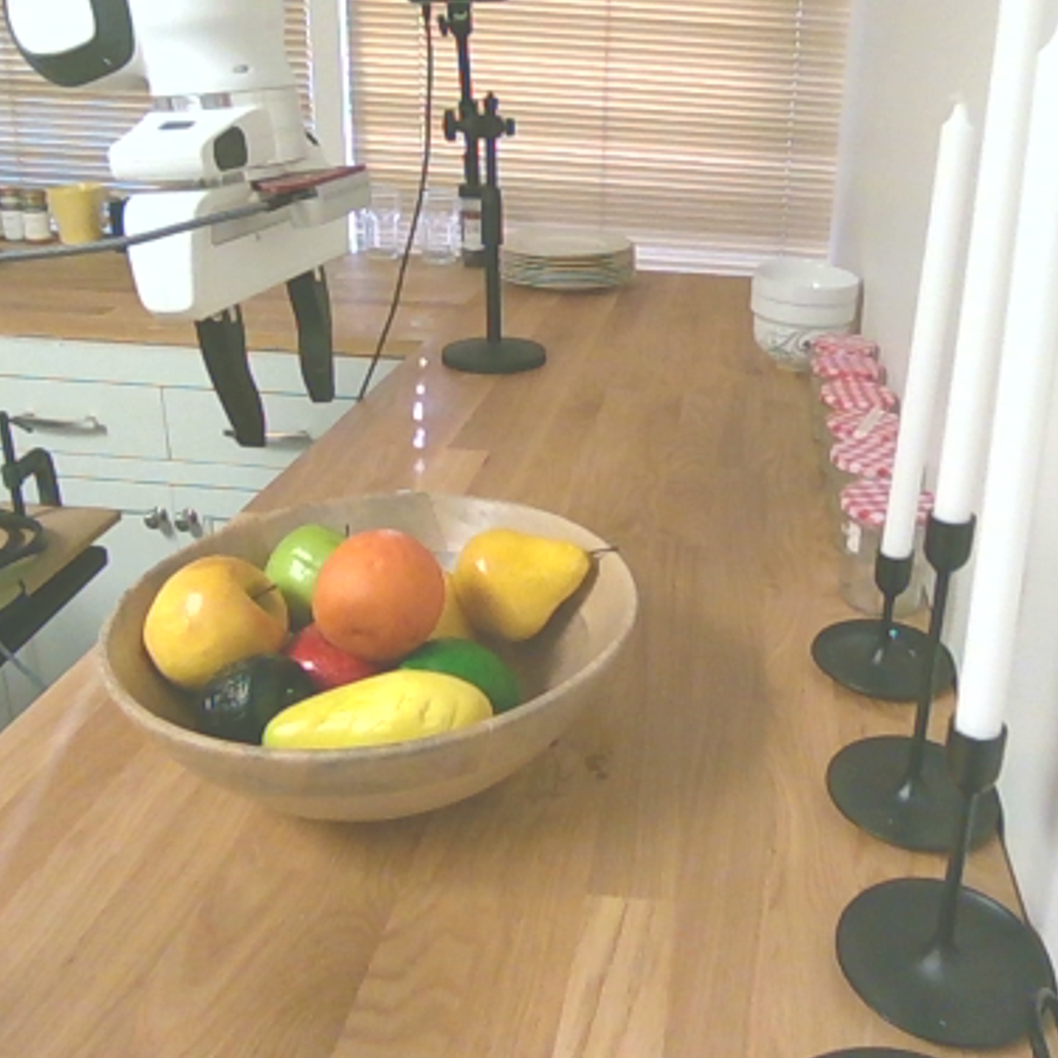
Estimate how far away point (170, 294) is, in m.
0.629
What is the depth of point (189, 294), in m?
0.628
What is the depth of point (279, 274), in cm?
71.7
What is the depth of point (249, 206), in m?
0.687
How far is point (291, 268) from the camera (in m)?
0.729
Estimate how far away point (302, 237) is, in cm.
74.2
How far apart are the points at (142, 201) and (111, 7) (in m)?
0.119
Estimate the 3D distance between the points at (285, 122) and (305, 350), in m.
0.174
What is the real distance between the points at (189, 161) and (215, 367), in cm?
13.6
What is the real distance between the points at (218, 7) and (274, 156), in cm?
8.8
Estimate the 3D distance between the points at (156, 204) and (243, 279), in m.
0.071
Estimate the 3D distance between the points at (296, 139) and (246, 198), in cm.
4.9
